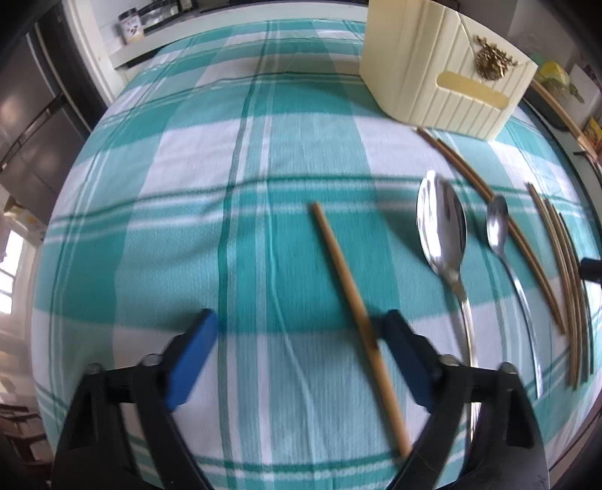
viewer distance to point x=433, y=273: 12 centimetres
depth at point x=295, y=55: 24 centimetres
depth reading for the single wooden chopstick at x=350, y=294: 12 centimetres
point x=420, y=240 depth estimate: 12 centimetres
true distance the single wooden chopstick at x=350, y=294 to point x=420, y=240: 5 centimetres
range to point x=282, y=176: 15 centimetres
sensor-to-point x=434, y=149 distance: 17 centimetres
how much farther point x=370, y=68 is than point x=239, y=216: 4 centimetres
